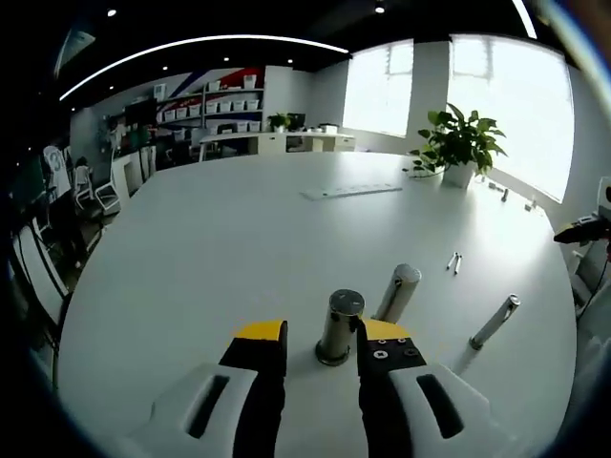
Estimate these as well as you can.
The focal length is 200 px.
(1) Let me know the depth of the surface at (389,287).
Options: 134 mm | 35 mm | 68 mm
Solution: 134 mm
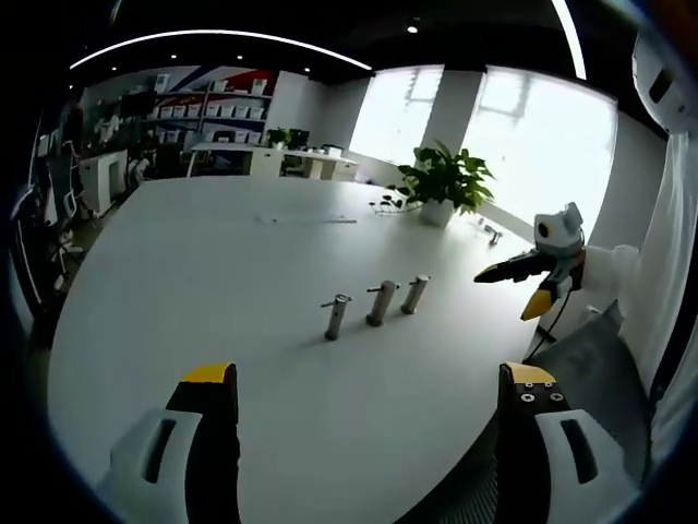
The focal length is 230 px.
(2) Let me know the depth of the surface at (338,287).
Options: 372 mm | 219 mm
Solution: 372 mm
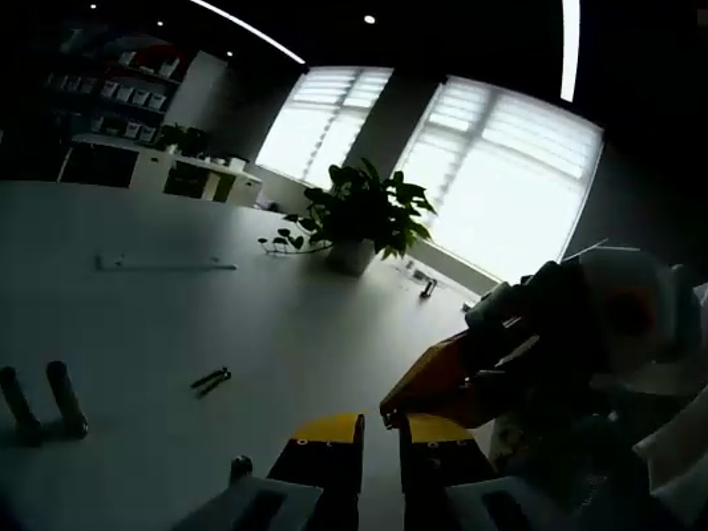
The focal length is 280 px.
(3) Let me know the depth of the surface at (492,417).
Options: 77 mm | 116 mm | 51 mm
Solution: 116 mm
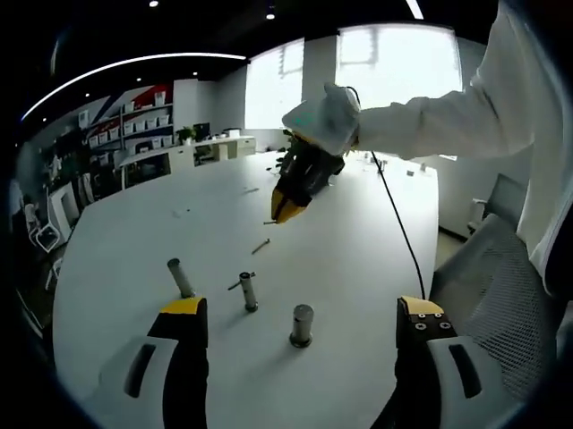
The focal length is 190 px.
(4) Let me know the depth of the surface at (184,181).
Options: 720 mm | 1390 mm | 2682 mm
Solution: 720 mm
